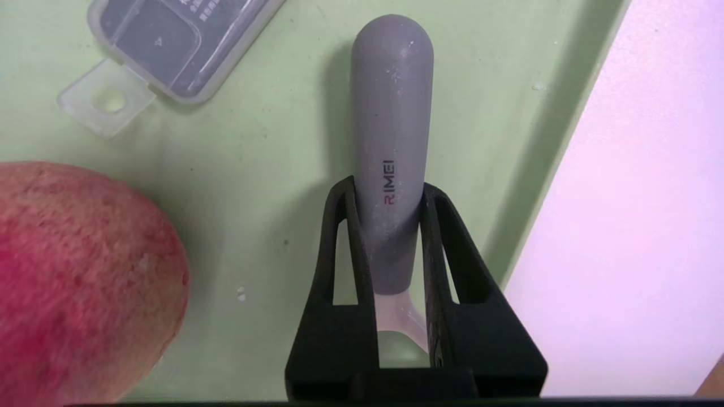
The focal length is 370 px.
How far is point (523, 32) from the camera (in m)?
0.123
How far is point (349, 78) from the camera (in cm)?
12.2
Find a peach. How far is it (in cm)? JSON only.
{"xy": [78, 282], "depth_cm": 8.3}
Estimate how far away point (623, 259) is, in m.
0.158
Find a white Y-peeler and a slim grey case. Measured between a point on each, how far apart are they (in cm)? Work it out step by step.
White Y-peeler: pixel (391, 113), depth ≈ 11.6 cm
Slim grey case: pixel (175, 39), depth ≈ 10.7 cm
Offset across the image ≈ 6.8 cm
Depth offset = 11.6 - 10.7 = 0.9 cm
Total distance = √(offset across the image² + depth offset²) = √(6.8² + 0.9²) = 6.9 cm
